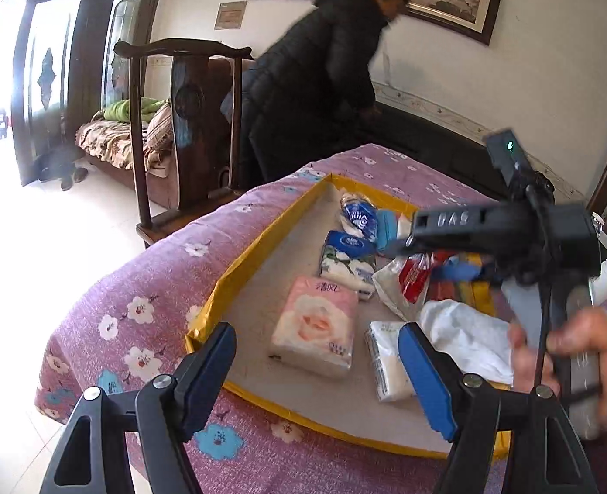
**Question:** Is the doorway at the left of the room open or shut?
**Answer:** It is open, with bright light coming in.

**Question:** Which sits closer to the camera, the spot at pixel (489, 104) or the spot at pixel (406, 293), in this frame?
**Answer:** That's the spot at pixel (406, 293).

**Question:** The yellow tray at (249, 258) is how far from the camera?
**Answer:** It's about 0.21 m away.

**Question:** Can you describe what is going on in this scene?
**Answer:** A shallow tray with a yellow rim holds several soft packs and a white cloth, and it sits on a table covered with a purple floral cloth. Black gripper fingers with blue inner pads reach in from the bottom edge, and a hand holds a black device on the right. Behind the table are a wooden chair and a person in a dark padded coat.

